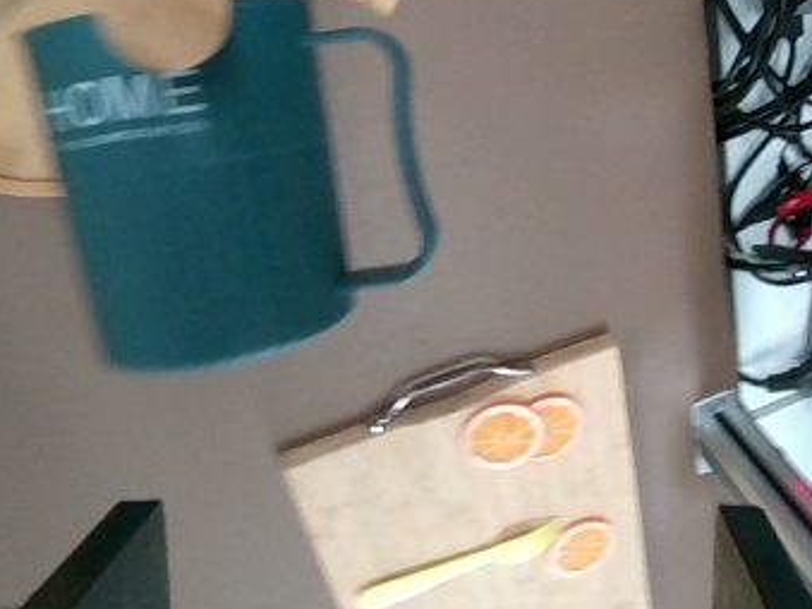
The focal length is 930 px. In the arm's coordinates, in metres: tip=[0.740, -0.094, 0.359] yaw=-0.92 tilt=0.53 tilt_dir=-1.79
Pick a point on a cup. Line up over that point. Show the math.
Cup: pixel (204, 212)
Going straight down, the gripper lands at: (312, 248)
Error right in the image ≈ -0.027 m
Error up in the image ≈ 0.018 m
Image right, in the arm's axes = (cos(yaw), sin(yaw)) = (cos(-0.92), sin(-0.92)) = (0.606, -0.796)
Image up, in the arm's axes = (-sin(yaw), cos(yaw)) = (0.796, 0.606)
Move = error right × image right + error up × image up = -0.027 × (0.606, -0.796) + 0.018 × (0.796, 0.606) = (-0.002, 0.032) m
New position = tip + move = (0.740, -0.094) + (-0.002, 0.032) = (0.738, -0.062) m
Distance to move = √((-0.002)² + 0.032²) = 0.032 m
Lined up to begin with (within 0.02 m)? 0.032 ≥ 0.02, so no
